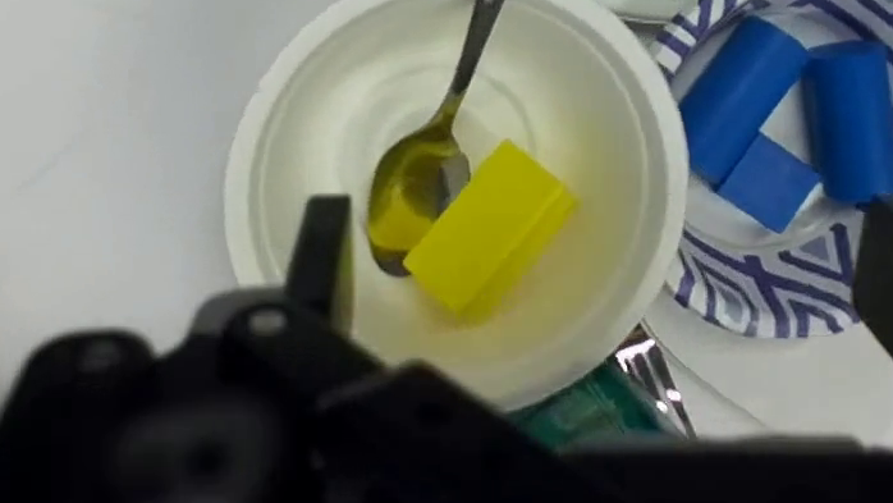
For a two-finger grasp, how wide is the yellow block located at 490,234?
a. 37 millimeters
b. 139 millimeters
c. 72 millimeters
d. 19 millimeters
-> a
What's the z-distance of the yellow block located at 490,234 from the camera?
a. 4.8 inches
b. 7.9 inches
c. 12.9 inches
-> c
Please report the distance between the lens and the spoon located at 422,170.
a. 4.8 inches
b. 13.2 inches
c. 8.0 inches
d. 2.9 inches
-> b
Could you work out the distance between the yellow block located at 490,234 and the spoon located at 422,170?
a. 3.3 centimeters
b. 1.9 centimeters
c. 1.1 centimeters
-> a
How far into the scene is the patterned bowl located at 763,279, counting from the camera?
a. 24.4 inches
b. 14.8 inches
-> b
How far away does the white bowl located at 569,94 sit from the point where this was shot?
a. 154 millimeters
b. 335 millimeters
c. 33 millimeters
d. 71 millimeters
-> b
